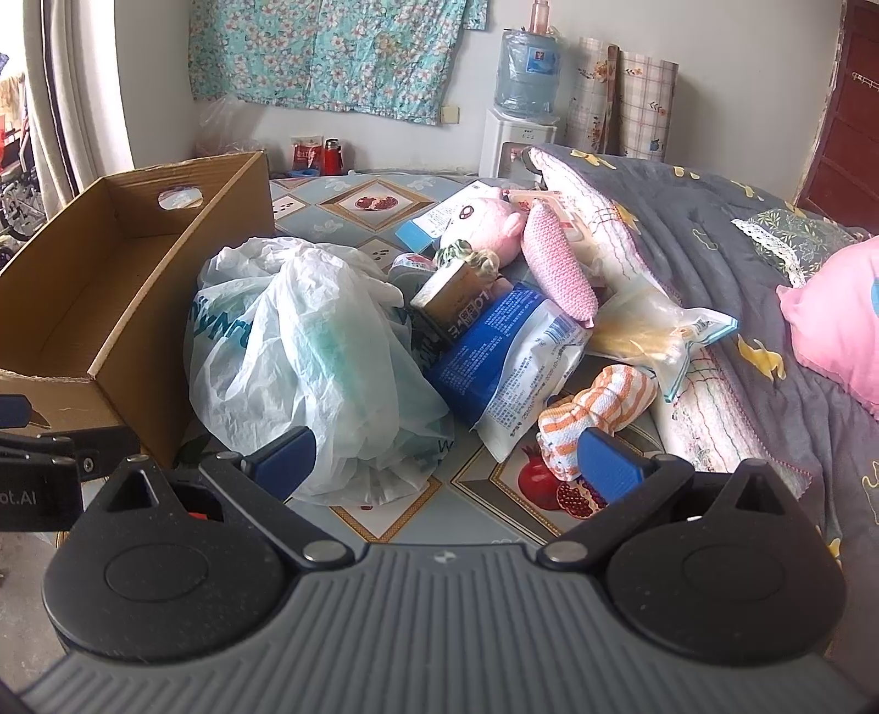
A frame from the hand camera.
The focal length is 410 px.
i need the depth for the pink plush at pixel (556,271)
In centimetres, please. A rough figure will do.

The camera is 32 centimetres from the pink plush at pixel (556,271).

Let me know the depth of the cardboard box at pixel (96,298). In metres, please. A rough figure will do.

The depth is 0.39 metres.

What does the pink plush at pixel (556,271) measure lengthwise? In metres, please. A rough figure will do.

Maybe 0.10 metres.

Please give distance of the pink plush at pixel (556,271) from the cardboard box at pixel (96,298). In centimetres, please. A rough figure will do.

I'd say 55 centimetres.

